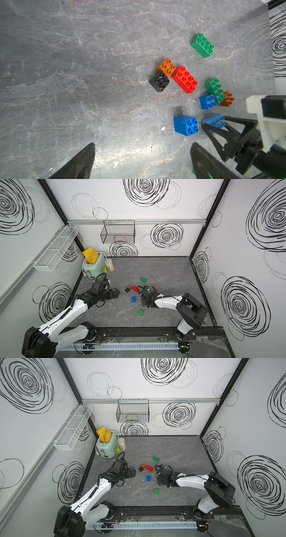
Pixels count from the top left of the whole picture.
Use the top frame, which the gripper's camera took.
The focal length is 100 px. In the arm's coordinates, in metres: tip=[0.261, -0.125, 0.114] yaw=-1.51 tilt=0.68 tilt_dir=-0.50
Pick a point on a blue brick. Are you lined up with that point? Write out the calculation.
Blue brick: at (185, 125)
Going straight down, the gripper lands at: (120, 123)
Error right in the image ≈ 0.129 m
Error up in the image ≈ -0.008 m
Image right, in the arm's axes = (cos(yaw), sin(yaw)) = (cos(-1.51), sin(-1.51)) = (0.061, -0.998)
Image up, in the arm's axes = (-sin(yaw), cos(yaw)) = (0.998, 0.061)
Move = error right · image right + error up · image up = 0.129 · (0.061, -0.998) + (-0.008) · (0.998, 0.061) = (0.000, -0.129) m
Goal = tip + move = (0.261, -0.125) + (0.000, -0.129) = (0.261, -0.254) m
Length of the move = √(0.000² + (-0.129)²) = 0.129 m
Lined up (within 0.02 m)? 0.129 ≥ 0.02, so no
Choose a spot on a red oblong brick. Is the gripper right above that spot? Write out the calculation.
Red oblong brick: at (184, 79)
Going straight down, the gripper lands at: (120, 123)
Error right in the image ≈ 0.147 m
Error up in the image ≈ 0.089 m
Image right, in the arm's axes = (cos(yaw), sin(yaw)) = (cos(-1.51), sin(-1.51)) = (0.061, -0.998)
Image up, in the arm's axes = (-sin(yaw), cos(yaw)) = (0.998, 0.061)
Move = error right · image right + error up · image up = 0.147 · (0.061, -0.998) + 0.089 · (0.998, 0.061) = (0.098, -0.141) m
Goal = tip + move = (0.261, -0.125) + (0.098, -0.141) = (0.359, -0.266) m
Length of the move = √(0.098² + (-0.141)²) = 0.172 m
Lined up (within 0.02 m)? 0.172 ≥ 0.02, so no
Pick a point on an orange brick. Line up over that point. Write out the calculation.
Orange brick: at (166, 66)
Going straight down, the gripper lands at: (120, 123)
Error right in the image ≈ 0.093 m
Error up in the image ≈ 0.110 m
Image right, in the arm's axes = (cos(yaw), sin(yaw)) = (cos(-1.51), sin(-1.51)) = (0.061, -0.998)
Image up, in the arm's axes = (-sin(yaw), cos(yaw)) = (0.998, 0.061)
Move = error right · image right + error up · image up = 0.093 · (0.061, -0.998) + 0.110 · (0.998, 0.061) = (0.115, -0.086) m
Goal = tip + move = (0.261, -0.125) + (0.115, -0.086) = (0.376, -0.211) m
Length of the move = √(0.115² + (-0.086)²) = 0.144 m
Lined up already (within 0.02 m)? 0.144 ≥ 0.02, so no
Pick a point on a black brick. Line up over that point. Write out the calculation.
Black brick: at (159, 81)
Going straight down, the gripper lands at: (120, 123)
Error right in the image ≈ 0.075 m
Error up in the image ≈ 0.079 m
Image right, in the arm's axes = (cos(yaw), sin(yaw)) = (cos(-1.51), sin(-1.51)) = (0.061, -0.998)
Image up, in the arm's axes = (-sin(yaw), cos(yaw)) = (0.998, 0.061)
Move = error right · image right + error up · image up = 0.075 · (0.061, -0.998) + 0.079 · (0.998, 0.061) = (0.083, -0.070) m
Goal = tip + move = (0.261, -0.125) + (0.083, -0.070) = (0.344, -0.195) m
Length of the move = √(0.083² + (-0.070)²) = 0.109 m
Lined up already (within 0.02 m)? 0.109 ≥ 0.02, so no
